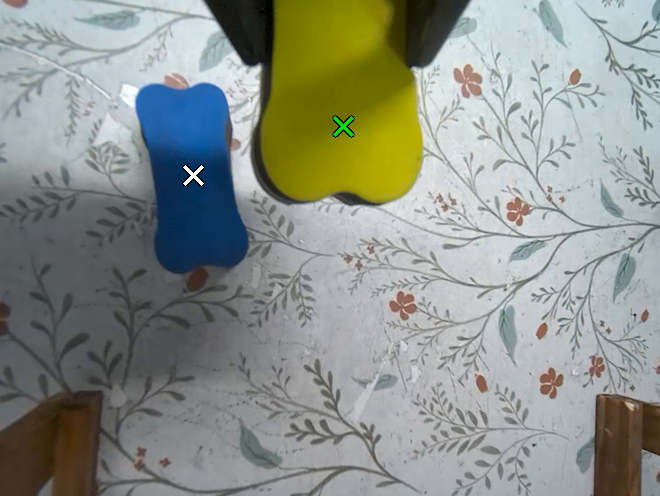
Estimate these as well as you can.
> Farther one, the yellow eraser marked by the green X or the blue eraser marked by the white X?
The farther one is the blue eraser.
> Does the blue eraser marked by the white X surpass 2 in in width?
No
